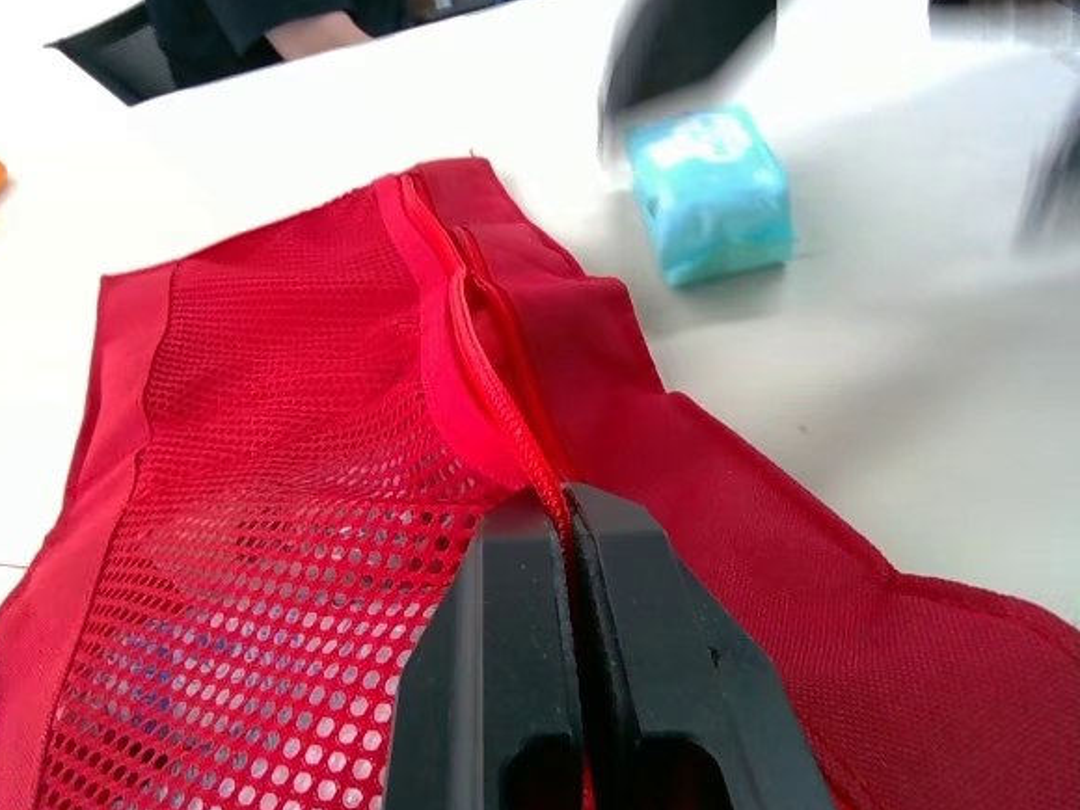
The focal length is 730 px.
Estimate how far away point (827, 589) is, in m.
0.138
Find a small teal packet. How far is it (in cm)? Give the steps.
Position in the image: (714, 192)
Opposite edges: (640, 210), (784, 177)
Size in pixels = √((784 - 640)² + (210 - 177)²) = 148 px
True size ≈ 4.3 cm
Distance from the camera = focal length · true size / size in pixels = 730 · 4.3 / 148 = 21.2 cm
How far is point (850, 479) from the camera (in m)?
0.163
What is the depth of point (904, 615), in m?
0.132
